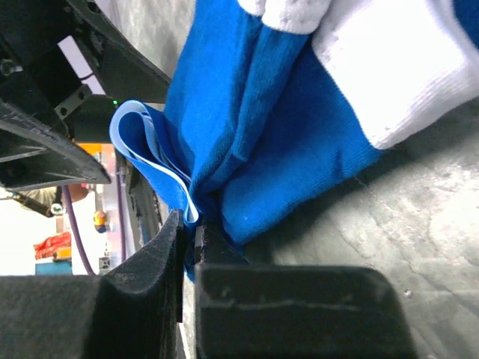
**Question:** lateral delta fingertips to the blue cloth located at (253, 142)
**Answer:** right: 0.018m

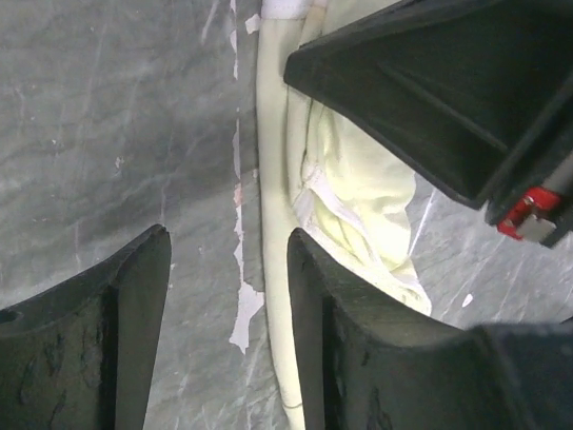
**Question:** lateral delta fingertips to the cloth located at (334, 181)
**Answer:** right: 0.044m

